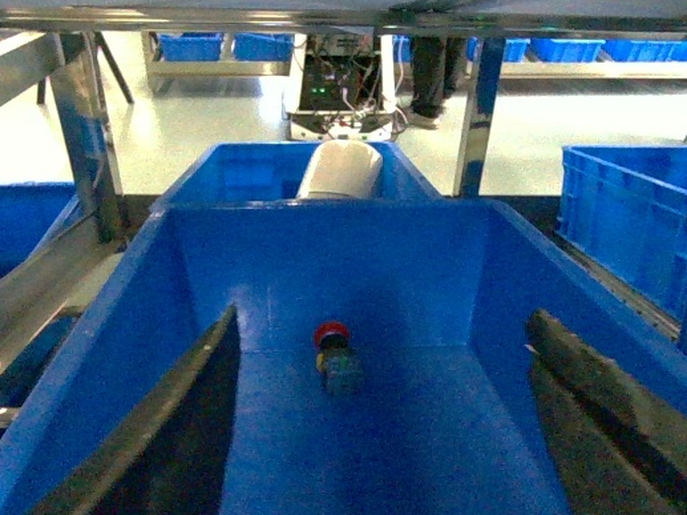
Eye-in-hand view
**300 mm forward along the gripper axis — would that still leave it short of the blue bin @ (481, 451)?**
No.

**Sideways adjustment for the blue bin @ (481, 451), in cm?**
Right 12.4 cm.

